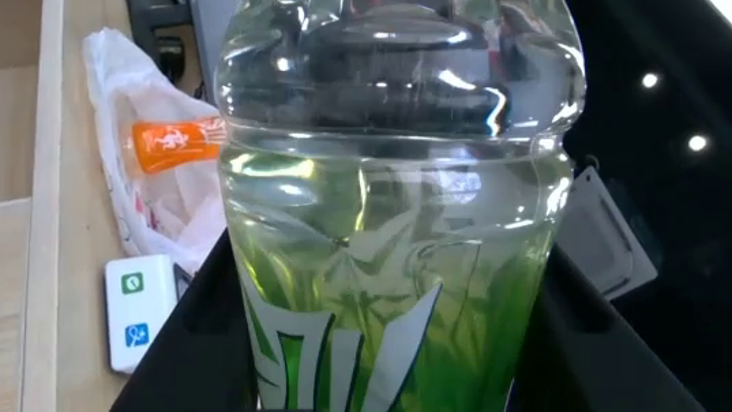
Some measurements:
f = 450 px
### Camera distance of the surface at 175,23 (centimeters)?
92.3

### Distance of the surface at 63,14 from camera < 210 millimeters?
No

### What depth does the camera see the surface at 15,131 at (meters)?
0.926

